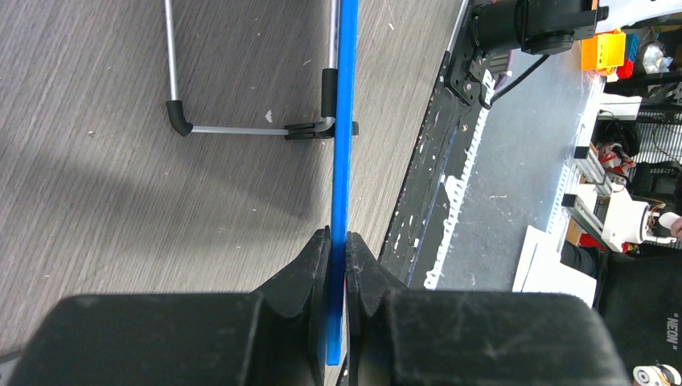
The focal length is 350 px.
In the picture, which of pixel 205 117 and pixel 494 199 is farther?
pixel 494 199

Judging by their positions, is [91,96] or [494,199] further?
[494,199]

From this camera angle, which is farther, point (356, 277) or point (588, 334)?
point (356, 277)

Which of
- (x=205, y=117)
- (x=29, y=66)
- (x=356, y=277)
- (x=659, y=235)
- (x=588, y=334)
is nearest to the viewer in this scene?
(x=588, y=334)

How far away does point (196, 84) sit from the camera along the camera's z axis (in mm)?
264

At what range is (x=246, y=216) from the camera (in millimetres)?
302

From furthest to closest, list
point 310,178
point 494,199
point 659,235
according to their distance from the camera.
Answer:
point 659,235, point 494,199, point 310,178

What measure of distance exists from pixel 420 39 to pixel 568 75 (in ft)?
1.554

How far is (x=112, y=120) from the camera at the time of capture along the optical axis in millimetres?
233

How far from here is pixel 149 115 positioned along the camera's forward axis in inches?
9.69

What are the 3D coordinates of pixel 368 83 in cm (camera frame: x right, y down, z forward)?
(3.0, -12.0, 37.2)

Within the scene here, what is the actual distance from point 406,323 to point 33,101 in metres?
0.268

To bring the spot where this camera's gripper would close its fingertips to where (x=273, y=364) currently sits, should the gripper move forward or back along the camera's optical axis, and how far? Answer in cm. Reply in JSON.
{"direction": "back", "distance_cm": 11.2}

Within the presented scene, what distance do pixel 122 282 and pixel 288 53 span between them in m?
0.227

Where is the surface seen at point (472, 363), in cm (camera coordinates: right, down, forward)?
(1.1, 1.5, 3.0)

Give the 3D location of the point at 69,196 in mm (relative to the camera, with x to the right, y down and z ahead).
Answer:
(-176, 1, 223)

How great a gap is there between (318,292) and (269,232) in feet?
0.793

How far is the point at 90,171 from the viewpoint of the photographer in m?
0.228

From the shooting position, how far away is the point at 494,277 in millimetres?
601

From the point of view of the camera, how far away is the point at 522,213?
2.107ft

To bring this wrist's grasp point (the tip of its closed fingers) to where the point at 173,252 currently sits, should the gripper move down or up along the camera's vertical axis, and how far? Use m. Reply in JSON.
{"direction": "down", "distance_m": 0.026}

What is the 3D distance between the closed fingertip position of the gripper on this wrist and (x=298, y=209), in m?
0.190

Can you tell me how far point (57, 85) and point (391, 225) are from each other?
0.334m

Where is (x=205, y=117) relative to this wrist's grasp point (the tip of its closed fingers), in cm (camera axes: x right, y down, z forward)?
(-10.3, -7.9, 12.1)

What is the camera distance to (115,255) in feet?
0.799

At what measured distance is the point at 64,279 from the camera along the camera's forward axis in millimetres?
227

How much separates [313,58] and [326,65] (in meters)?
0.016
